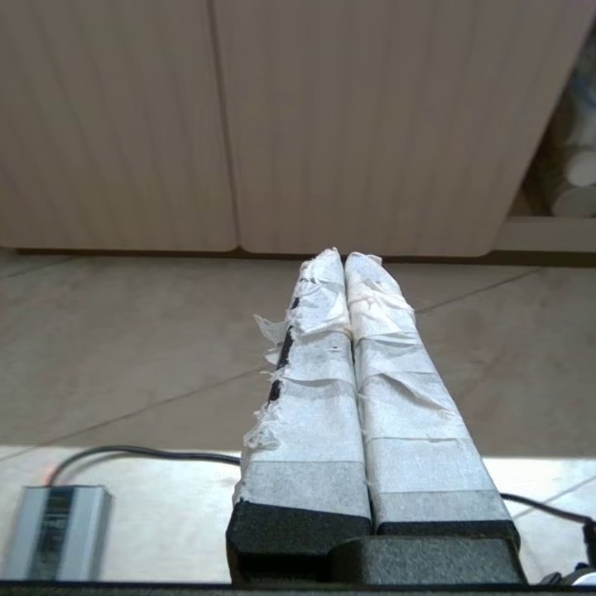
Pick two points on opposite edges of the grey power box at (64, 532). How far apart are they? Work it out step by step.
Real span ≈ 10.7 cm
Edge pixels: (14, 531), (106, 534)
Span in the image = √((106 − 14)² + (534 − 531)²) = 92 px
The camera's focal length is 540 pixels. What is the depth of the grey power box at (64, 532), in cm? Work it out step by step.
Depth = focal length × real span ÷ span in the image = 540 × 10.7 ÷ 92 = 62.8 cm
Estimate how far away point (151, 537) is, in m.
0.691
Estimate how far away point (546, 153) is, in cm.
90.4
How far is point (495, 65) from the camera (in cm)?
63.4
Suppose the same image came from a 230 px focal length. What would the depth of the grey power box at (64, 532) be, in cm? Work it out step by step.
Depth = focal length × real span ÷ span in the image = 230 × 10.7 ÷ 92 = 26.8 cm
